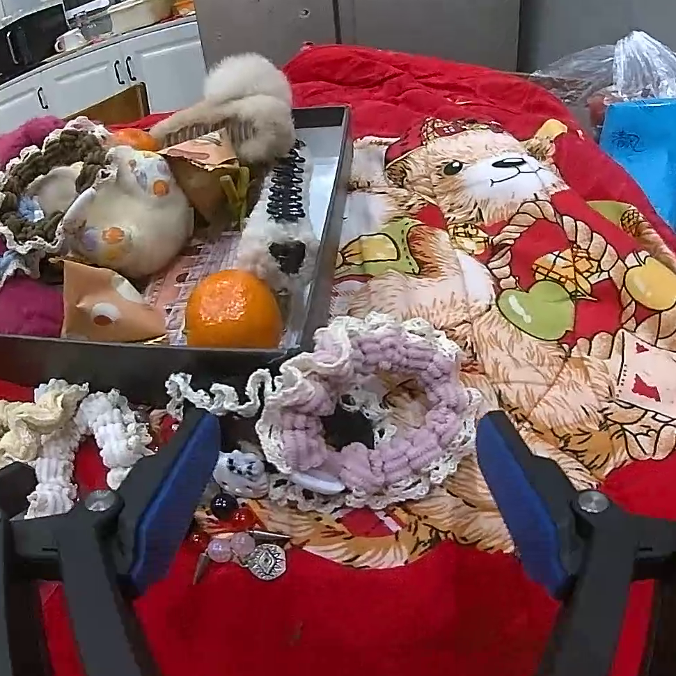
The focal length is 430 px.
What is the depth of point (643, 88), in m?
0.301
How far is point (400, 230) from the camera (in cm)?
22.3
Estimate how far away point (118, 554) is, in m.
0.061
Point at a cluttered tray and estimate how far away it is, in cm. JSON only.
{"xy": [139, 370], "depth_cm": 13.7}
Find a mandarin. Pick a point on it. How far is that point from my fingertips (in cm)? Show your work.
Where the fingertips would meet: at (349, 414), depth ≈ 12.9 cm
Mandarin: at (232, 308), depth ≈ 13.6 cm
Forward = object depth − fingertip depth = 13.6 − 12.9 = 0.7 cm
Right of the fingertips ≈ -3.8 cm
Down from the fingertips ≈ -3.3 cm
Straight-line distance = √(forward² + right² + down²) = √(0.7² + (-3.8)² + (-3.3)²) = 5.1 cm
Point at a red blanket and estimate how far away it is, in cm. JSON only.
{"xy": [441, 638], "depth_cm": 9.2}
